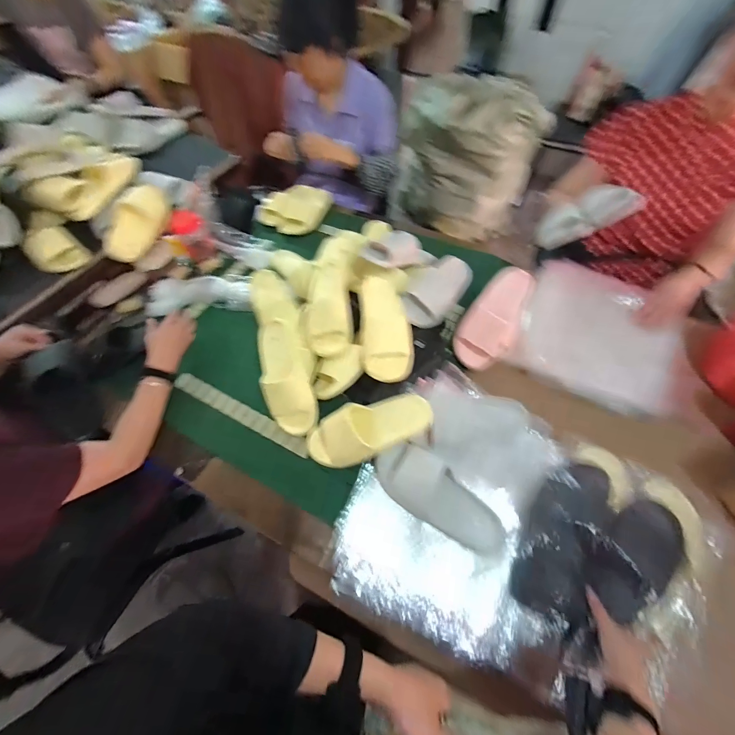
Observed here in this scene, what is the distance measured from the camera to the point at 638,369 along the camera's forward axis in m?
0.722

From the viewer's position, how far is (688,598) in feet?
1.712

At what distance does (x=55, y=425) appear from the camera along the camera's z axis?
72.7 centimetres

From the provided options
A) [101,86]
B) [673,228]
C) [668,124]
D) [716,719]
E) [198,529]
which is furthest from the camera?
[101,86]

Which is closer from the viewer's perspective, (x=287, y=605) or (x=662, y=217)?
(x=662, y=217)

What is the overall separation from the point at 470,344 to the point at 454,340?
0.129 feet

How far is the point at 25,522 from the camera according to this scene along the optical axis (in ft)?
2.065

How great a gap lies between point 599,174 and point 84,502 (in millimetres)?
1481

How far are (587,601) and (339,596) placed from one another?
393mm

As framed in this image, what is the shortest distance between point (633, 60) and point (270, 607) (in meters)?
2.549

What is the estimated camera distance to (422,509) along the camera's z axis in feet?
2.097

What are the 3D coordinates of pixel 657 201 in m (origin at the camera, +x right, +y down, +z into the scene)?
(0.744, -0.426, 0.870)

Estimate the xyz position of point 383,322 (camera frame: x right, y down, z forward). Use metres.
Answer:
(0.036, -0.101, 0.767)

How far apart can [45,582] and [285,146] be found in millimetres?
1274

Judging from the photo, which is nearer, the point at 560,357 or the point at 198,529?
the point at 560,357

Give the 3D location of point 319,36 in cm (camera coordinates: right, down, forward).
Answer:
(-12.6, -86.7, 88.7)

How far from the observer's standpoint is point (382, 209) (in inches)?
51.08

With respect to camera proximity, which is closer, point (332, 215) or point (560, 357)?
point (560, 357)

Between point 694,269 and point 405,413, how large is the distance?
2.559ft

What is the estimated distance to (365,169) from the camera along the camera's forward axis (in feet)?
3.637

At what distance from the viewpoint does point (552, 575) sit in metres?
0.533

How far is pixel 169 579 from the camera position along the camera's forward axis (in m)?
1.133

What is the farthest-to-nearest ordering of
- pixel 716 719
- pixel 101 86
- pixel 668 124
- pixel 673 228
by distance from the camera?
pixel 101 86, pixel 673 228, pixel 668 124, pixel 716 719
